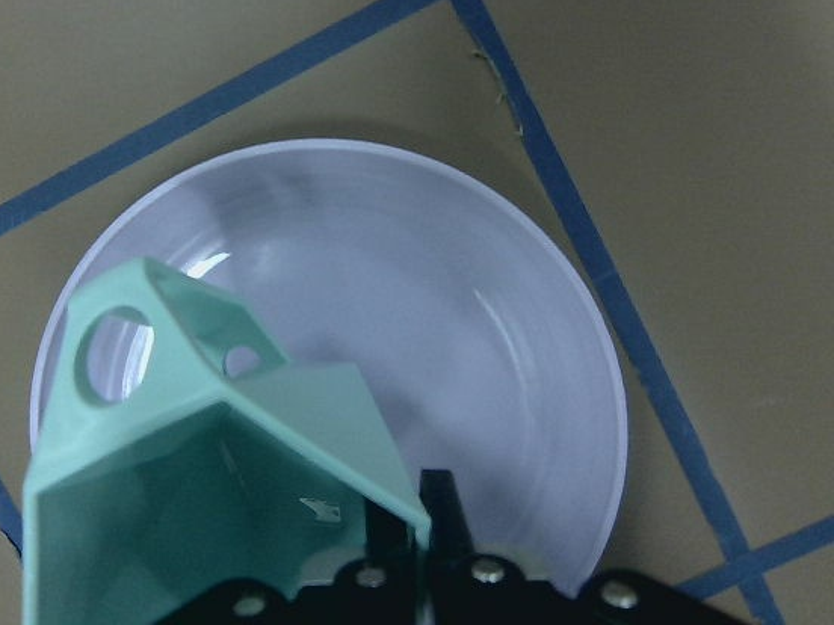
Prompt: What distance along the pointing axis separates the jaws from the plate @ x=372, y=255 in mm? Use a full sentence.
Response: Moving straight along its axis, the tool tip reaches the level of the plate after 93 mm.

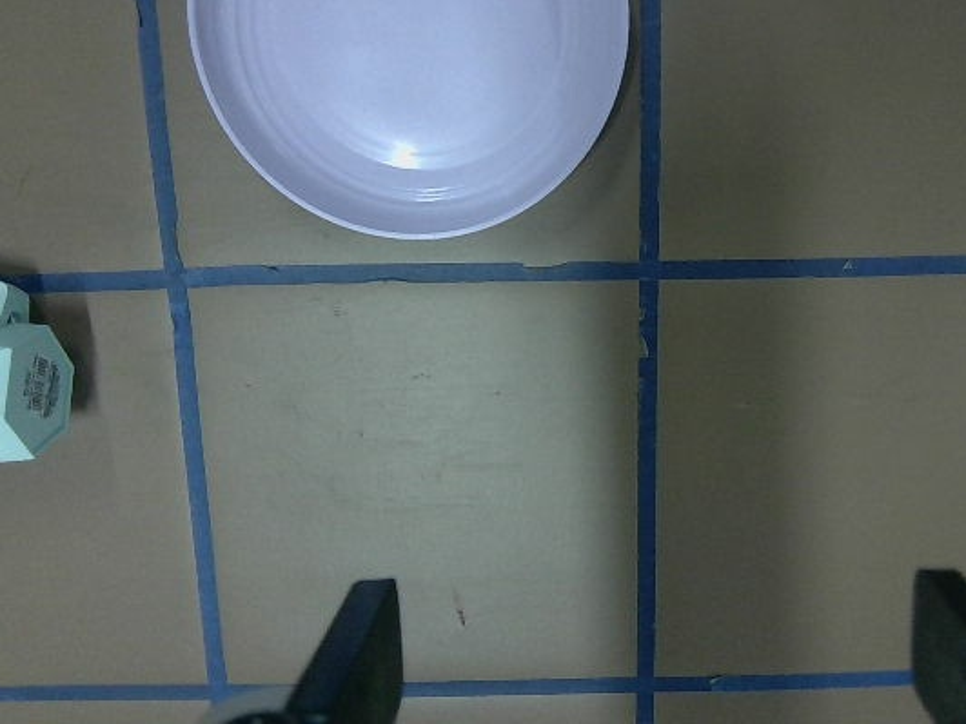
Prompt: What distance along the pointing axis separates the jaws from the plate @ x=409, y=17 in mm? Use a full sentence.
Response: Moving straight along its axis, the tool tip reaches the level of the plate after 263 mm.

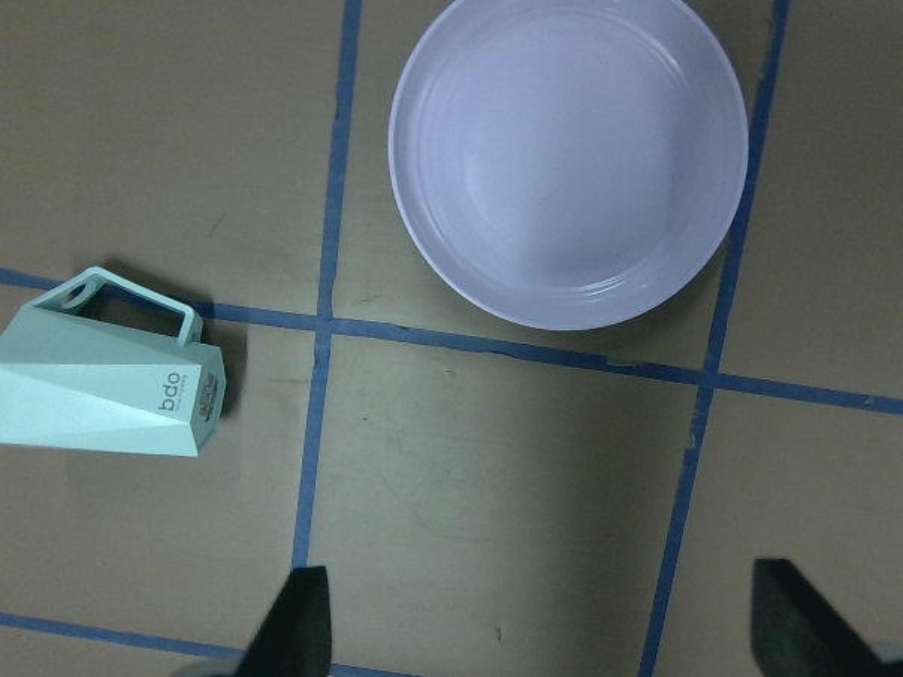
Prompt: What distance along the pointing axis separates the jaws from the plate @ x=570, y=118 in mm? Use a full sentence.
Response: Moving straight along its axis, the tool tip reaches the level of the plate after 262 mm.

